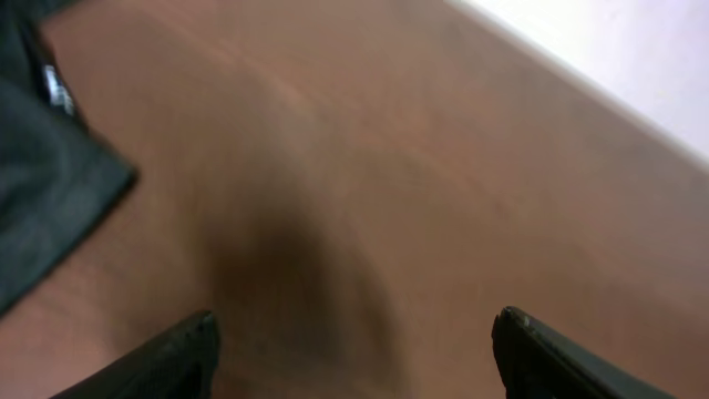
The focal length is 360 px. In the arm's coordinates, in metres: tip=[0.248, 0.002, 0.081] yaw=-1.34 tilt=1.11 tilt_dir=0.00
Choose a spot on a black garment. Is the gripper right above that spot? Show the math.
Black garment: pixel (64, 177)
Spot straight below the gripper: (265, 377)
Offset right in the picture ≈ -0.108 m
Offset up in the picture ≈ 0.075 m
Picture right, in the arm's axes = (cos(yaw), sin(yaw)) = (cos(-1.34), sin(-1.34)) = (0.229, -0.973)
Picture up, in the arm's axes = (-sin(yaw), cos(yaw)) = (0.973, 0.229)
Move = offset right × picture right + offset up × picture up = -0.108 × (0.229, -0.973) + 0.075 × (0.973, 0.229) = (0.048, 0.122) m
Goal = tip + move = (0.248, 0.002) + (0.048, 0.122) = (0.296, 0.124) m
Length of the move = √(0.048² + 0.122²) = 0.131 m
Lined up (within 0.02 m)? 0.131 ≥ 0.02, so no
